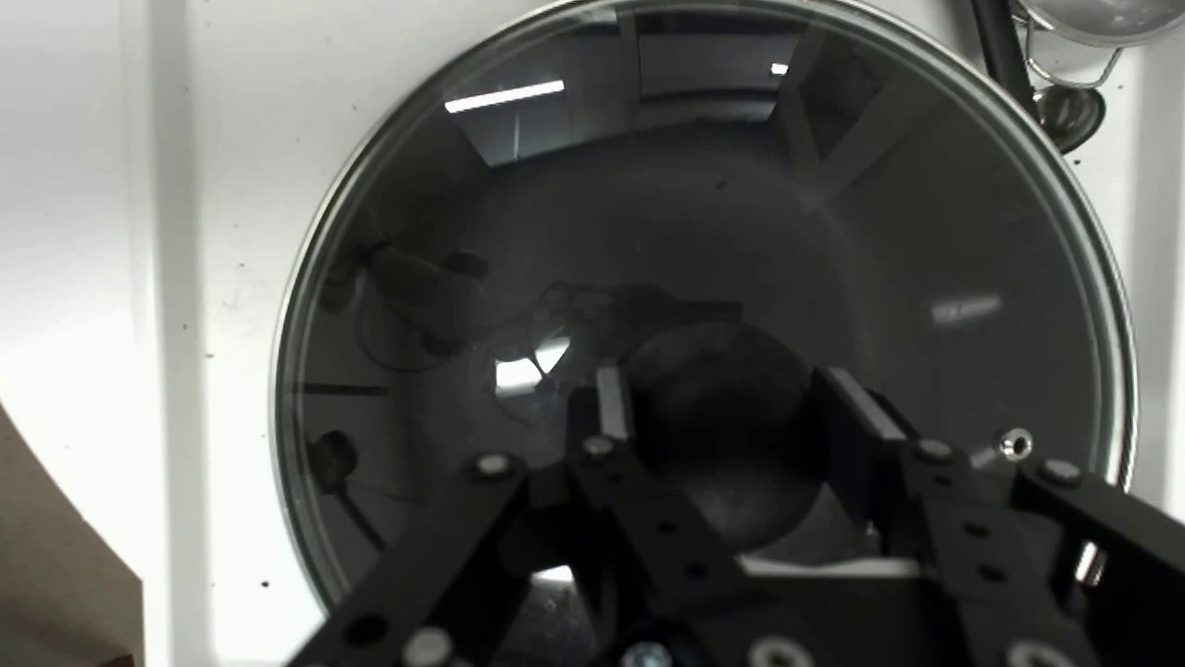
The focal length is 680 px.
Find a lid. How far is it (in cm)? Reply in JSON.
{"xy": [717, 188], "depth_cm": 20.2}
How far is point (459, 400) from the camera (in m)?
0.204
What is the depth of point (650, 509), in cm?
10.0
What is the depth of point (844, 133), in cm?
20.0
